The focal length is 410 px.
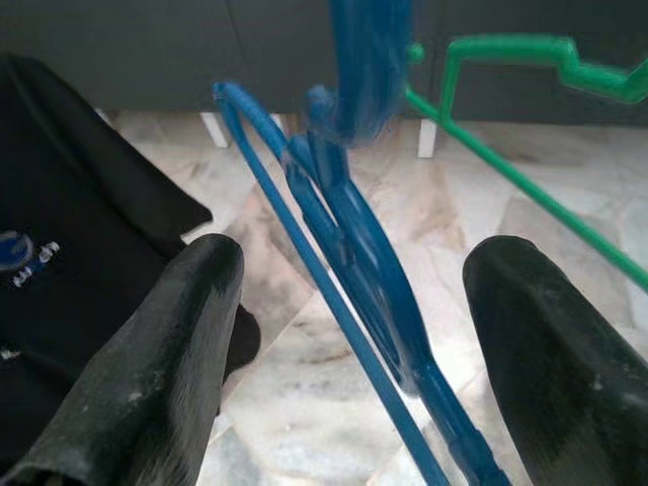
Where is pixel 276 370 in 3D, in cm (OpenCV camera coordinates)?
(-10.0, 25.8, 84.2)

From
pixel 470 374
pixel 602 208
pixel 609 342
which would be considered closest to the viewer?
pixel 609 342

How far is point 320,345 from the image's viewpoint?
856 millimetres

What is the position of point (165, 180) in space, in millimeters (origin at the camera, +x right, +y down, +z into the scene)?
(-179, -72, 455)

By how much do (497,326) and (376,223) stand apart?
4.1 centimetres

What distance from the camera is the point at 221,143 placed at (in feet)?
3.887

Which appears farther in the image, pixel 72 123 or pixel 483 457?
pixel 72 123

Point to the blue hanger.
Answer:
[354,233]

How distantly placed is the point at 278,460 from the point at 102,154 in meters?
0.627

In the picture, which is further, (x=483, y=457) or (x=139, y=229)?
(x=139, y=229)

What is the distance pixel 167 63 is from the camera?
2.802ft

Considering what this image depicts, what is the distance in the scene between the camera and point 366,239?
0.347 ft

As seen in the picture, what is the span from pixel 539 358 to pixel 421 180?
3.310 ft

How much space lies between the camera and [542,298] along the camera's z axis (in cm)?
7.3

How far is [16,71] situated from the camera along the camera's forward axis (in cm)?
31.4

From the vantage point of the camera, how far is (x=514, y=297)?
79 millimetres

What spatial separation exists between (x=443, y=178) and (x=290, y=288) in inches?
18.69

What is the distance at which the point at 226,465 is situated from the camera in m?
0.762
